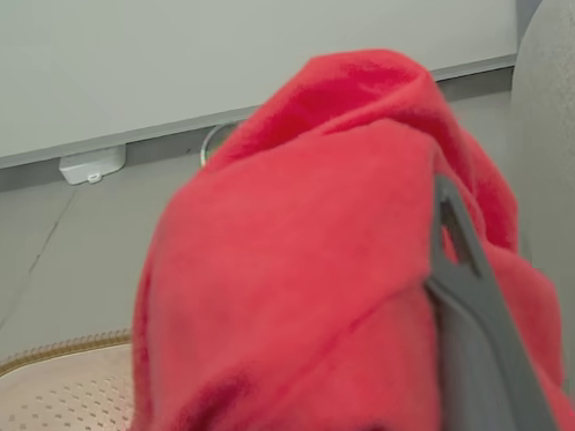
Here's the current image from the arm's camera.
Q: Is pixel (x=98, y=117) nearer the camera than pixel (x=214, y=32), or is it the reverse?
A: Pixel (x=214, y=32)
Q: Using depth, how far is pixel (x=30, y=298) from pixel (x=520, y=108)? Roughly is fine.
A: 69 centimetres
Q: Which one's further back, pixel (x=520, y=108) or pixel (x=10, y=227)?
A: Pixel (x=10, y=227)
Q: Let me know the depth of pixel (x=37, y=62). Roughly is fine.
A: 84 centimetres
